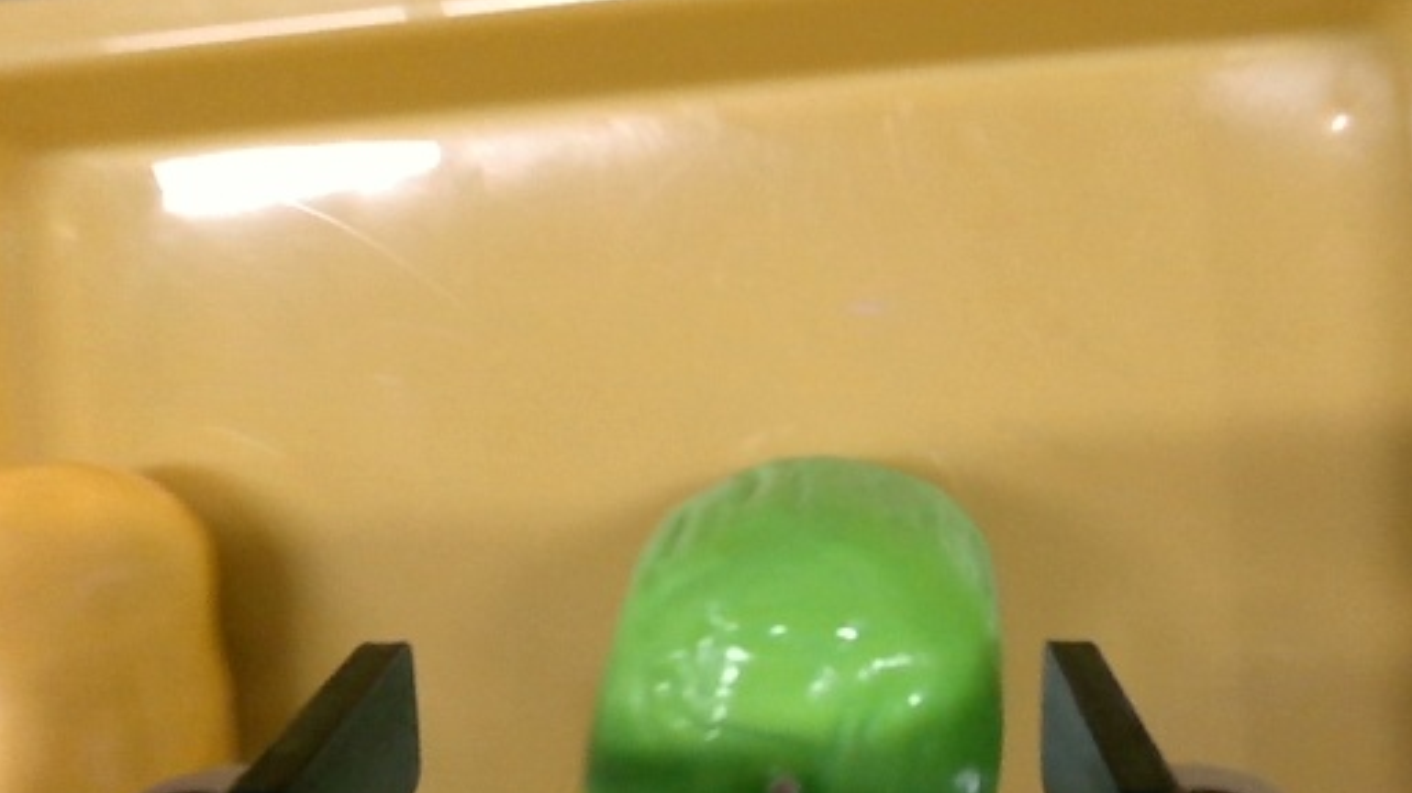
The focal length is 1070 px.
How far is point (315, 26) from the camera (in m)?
0.194
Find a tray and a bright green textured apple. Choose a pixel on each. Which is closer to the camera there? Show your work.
Tray: at (1190, 216), depth ≈ 20.1 cm
Bright green textured apple: at (799, 728), depth ≈ 12.8 cm
Depths: 12.8 < 20.1
Answer: bright green textured apple
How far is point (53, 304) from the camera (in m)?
0.219
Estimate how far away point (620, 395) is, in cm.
20.9
